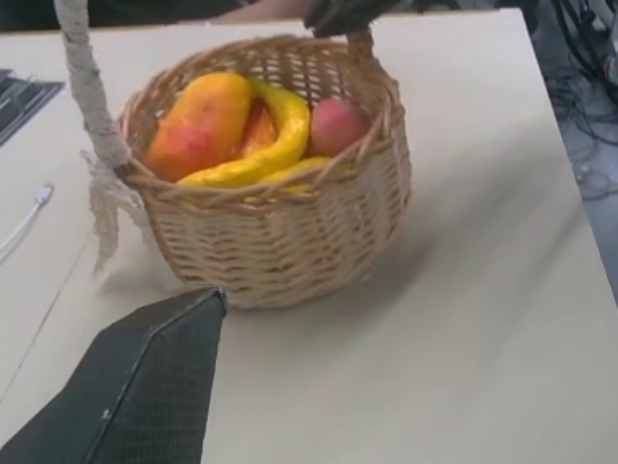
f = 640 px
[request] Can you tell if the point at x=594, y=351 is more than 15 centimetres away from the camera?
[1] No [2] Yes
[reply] [2] Yes
